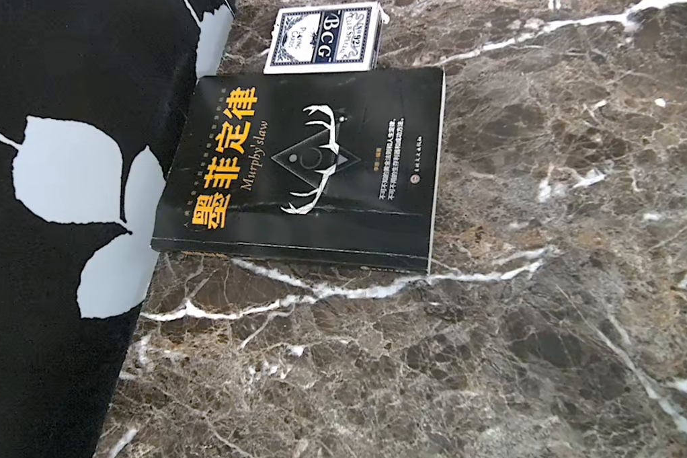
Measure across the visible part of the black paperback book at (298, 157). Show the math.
Actual size: about 14.3 cm
Endpoints: (290, 259), (306, 75)
Size in the image = sqrt((306 - 290)^2 + (259 - 75)^2) = 185 px
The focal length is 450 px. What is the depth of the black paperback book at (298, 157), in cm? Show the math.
Distance from the camera = focal length * actual size / size in the image = 450 * 14.3 / 185 = 34.8 cm
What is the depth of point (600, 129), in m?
0.309
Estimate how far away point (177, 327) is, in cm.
32.4
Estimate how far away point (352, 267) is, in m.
0.307
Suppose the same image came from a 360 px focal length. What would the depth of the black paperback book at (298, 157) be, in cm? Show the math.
Distance from the camera = focal length * actual size / size in the image = 360 * 14.3 / 185 = 27.8 cm
